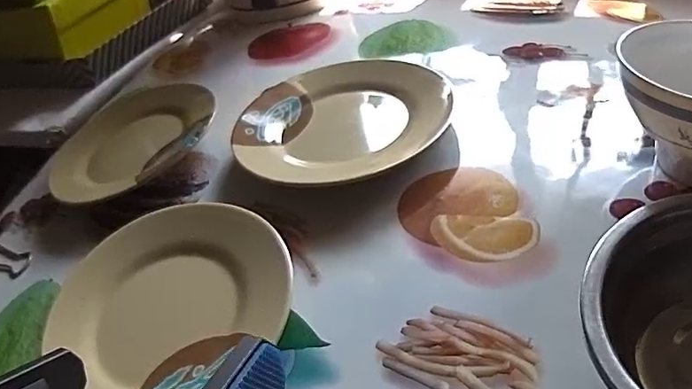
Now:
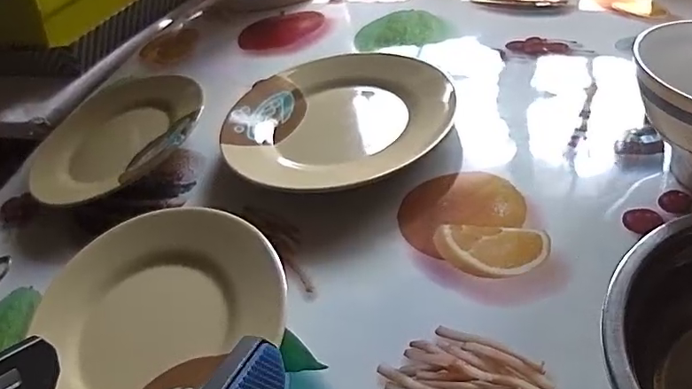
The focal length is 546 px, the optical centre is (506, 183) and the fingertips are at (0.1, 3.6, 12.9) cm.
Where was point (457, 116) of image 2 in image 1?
[454, 116]
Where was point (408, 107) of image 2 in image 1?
[408, 109]
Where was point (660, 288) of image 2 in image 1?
[637, 267]
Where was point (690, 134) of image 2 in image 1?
[670, 124]
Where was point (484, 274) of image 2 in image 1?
[477, 259]
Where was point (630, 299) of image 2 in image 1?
[607, 276]
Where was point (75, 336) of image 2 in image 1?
[93, 322]
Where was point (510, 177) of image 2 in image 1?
[506, 172]
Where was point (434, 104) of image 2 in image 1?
[432, 105]
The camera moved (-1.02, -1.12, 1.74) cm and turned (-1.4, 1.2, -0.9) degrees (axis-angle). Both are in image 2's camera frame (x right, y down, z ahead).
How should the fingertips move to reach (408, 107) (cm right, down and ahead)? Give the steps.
Match in image 1: (408, 109)
Lens distortion: small
Corrected for the turn = (408, 109) rotated by (1.4, -1.2, 0.9) degrees = (397, 93)
Parallax in y = 93 - 107 = -14 px
Pixels from centre = 93 - 183 = -90 px
Depth = (focal length * move down - pixels from centre * move ahead) / parallax = (546 * (-1.12) - (-90) * 1.74) / (-14) = (-611.52 - (-156.6)) / (-14) = -454.92 / (-14) = 32.5 cm
Right of the camera ~ -6.0 cm
Down from the camera ~ -4.6 cm
From the fingertips = (right, down, depth) - fingertips = (-6.0, -4.6, 32.5) - (0.1, 3.6, 12.9) = (-6.1, -8.2, 19.6) cm
Would the fingertips close on that exact spot? no
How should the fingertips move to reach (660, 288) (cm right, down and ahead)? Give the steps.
Match in image 1: (637, 267)
Lens distortion: small
Corrected for the turn = (637, 267) rotated by (1.4, -1.2, 0.9) degrees = (623, 255)
Parallax in x = 623 - 660 = -37 px
Pixels from centre = 623 - 506 = 117 px
Depth = (focal length * move right - pixels from centre * move ahead) / parallax = (546 * (-1.02) - 117 * 1.74) / (-37) = (-556.92 - 203.58) / (-37) = -760.5 / (-37) = 20.6 cm
Right of the camera ~ 6.1 cm
Down from the camera ~ 4.1 cm
From the fingertips = (right, down, depth) - fingertips = (6.1, 4.1, 20.6) - (0.1, 3.6, 12.9) = (6.0, 0.5, 7.7) cm
Would the fingertips close on that exact spot? no
